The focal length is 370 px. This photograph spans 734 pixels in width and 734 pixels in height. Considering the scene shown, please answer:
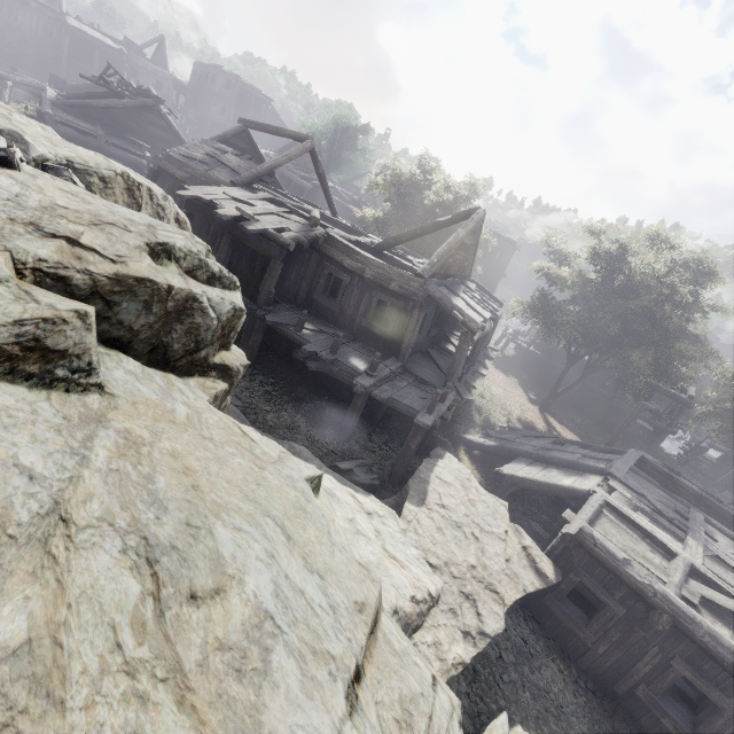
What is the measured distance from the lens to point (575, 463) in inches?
529

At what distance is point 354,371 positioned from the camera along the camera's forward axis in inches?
469

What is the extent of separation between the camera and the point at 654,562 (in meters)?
9.28

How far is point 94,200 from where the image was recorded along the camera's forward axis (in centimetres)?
472

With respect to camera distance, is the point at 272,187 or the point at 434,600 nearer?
the point at 434,600

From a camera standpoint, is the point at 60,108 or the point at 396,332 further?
the point at 60,108

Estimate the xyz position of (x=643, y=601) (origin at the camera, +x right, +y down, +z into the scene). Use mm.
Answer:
(6344, 5372, 8406)

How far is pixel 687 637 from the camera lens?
7.88 metres

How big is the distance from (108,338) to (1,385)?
1595 millimetres

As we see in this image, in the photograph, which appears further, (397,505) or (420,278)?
(420,278)

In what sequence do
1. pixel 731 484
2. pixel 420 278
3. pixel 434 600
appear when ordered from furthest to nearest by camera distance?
pixel 731 484 > pixel 420 278 > pixel 434 600

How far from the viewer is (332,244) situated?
46.2 feet

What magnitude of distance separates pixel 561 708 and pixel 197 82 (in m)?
64.4

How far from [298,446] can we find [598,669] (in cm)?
913

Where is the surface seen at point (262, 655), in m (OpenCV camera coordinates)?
(-0.41, 1.14, 1.44)

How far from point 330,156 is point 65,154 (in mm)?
48610

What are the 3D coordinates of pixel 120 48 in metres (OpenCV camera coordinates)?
(-25.28, -32.71, 37.72)

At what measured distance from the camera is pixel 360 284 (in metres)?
13.9

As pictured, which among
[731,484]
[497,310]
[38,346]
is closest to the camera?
[38,346]

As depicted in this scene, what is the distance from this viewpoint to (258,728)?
1185 mm

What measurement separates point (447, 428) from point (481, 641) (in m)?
10.8

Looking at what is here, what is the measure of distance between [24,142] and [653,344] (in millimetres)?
25855

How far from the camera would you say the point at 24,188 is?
4.01m
